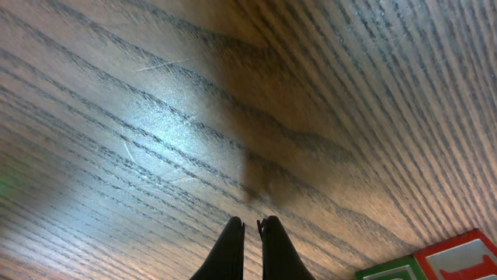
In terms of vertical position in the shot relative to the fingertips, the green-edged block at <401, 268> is further down.
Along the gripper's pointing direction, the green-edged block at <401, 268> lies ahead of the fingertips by 0.8 centimetres.
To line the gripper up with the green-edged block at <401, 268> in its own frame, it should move 7.2 centimetres to the right and 3.3 centimetres down.
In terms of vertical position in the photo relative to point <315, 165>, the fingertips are further down.
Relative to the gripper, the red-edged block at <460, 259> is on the right.
